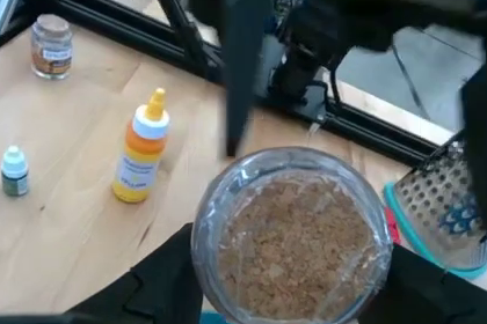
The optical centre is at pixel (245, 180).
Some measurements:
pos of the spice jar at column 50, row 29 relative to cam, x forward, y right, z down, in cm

(39.1, -20.1, -15.4)

